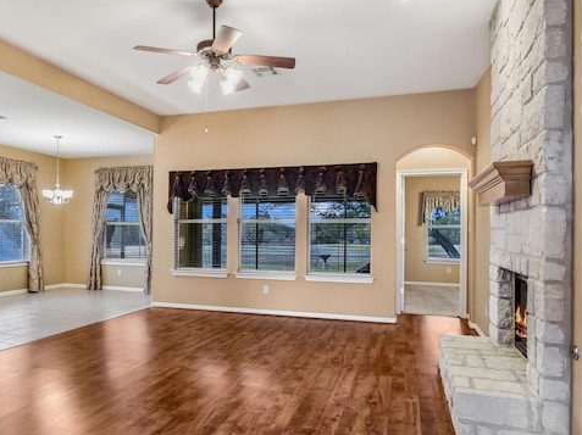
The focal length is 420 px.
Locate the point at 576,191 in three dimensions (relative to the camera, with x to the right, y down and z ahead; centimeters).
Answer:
(153, -13, 243)

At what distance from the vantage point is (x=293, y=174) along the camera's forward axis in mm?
6182

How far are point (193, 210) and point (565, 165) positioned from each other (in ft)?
17.7

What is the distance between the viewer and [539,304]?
8.23 ft

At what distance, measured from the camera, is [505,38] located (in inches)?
137

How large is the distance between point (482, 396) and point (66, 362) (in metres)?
3.47

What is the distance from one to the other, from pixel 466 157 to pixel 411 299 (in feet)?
10.6

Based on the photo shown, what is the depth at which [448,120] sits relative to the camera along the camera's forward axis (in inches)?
230

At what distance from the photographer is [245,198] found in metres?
6.62

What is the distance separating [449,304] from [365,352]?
383cm

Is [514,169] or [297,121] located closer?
[514,169]

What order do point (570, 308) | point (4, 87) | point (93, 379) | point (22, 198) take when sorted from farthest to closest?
point (22, 198)
point (4, 87)
point (93, 379)
point (570, 308)

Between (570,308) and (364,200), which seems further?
(364,200)

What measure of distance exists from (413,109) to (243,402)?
14.9 feet

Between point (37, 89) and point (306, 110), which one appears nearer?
point (37, 89)

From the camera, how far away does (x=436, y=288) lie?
9.76 meters

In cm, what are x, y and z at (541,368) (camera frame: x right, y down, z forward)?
(138, 85, 244)

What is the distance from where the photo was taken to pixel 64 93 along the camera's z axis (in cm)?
488

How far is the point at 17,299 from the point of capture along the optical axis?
732 cm

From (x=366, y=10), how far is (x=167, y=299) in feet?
16.7

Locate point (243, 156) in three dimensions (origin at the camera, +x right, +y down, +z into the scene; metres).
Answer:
(-0.75, -0.93, 6.55)

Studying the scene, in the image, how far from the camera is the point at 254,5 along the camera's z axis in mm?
3601

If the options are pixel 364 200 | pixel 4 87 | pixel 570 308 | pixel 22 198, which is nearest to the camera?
pixel 570 308
